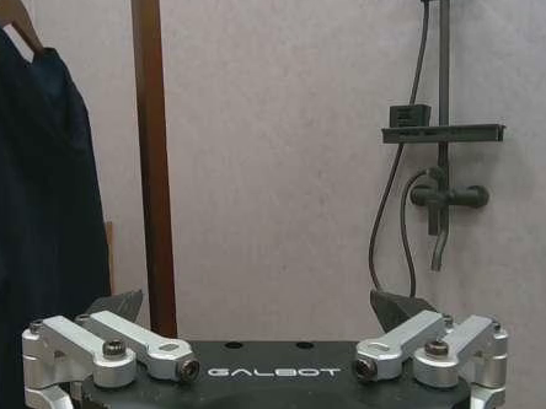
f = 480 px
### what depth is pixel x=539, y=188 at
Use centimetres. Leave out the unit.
122.7

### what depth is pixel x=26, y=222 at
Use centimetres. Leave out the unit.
60.9

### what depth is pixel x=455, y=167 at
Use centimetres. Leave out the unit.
132.8

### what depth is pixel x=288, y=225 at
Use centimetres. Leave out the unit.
164.2

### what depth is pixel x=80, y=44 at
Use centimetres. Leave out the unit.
218.2

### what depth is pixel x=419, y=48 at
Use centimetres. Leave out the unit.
132.3

